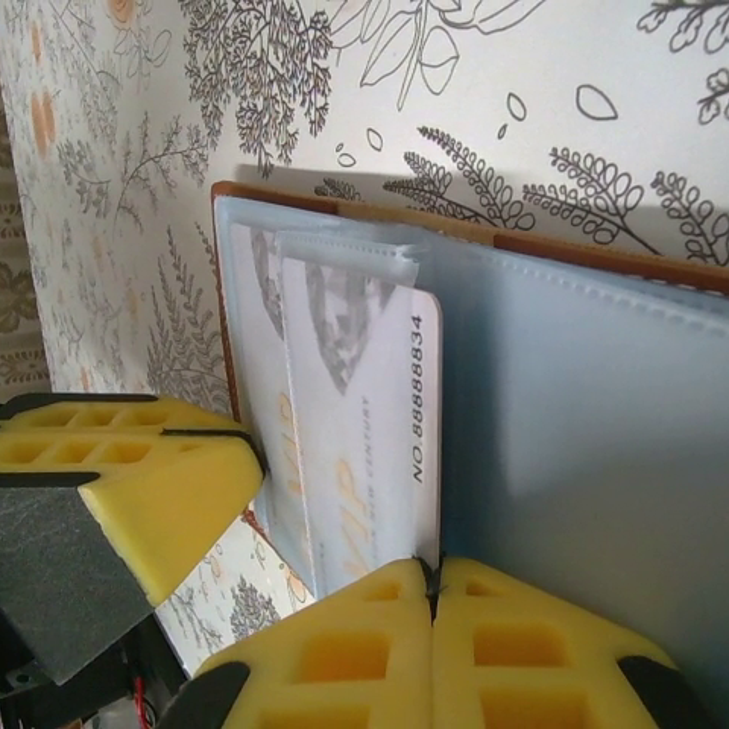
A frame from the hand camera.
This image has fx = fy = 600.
How far do I shift left or right to line up with the credit card near (362, 333)?
Left by 1.1 centimeters.
How far forward must the end effector still travel before its fingertips draw even with the credit card near (362, 333)?
Approximately 1.8 centimeters.
